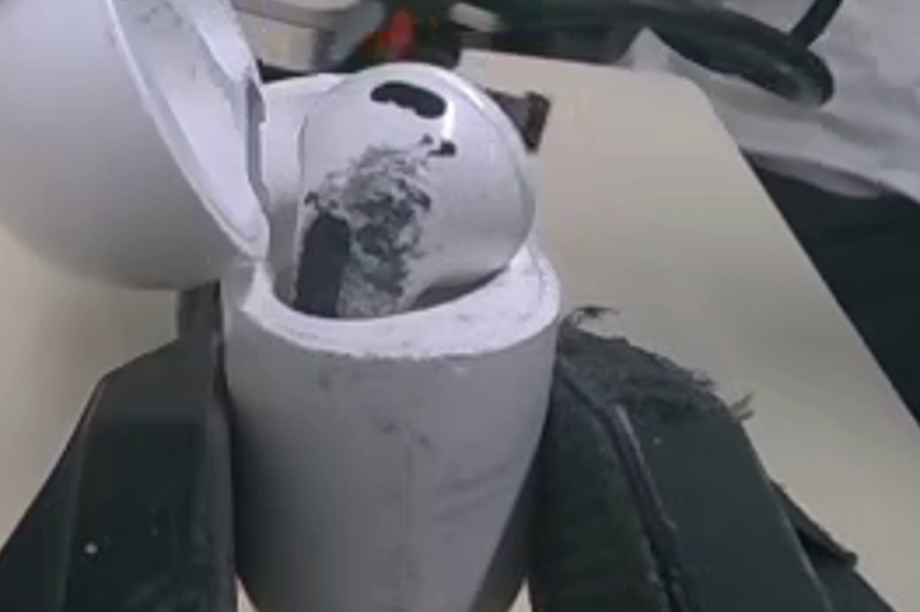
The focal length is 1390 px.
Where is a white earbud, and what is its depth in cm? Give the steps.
Position in the image: (414, 166)
Opposite edges: (302, 192), (533, 192)
Size in pixels = 533 - 302 = 231 px
True size ≈ 1.4 cm
Distance from the camera = focal length × true size / size in pixels = 1390 × 1.4 / 231 = 8.4 cm
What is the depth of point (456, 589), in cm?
8.4
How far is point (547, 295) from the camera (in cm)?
8.0
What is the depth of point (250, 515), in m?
0.085
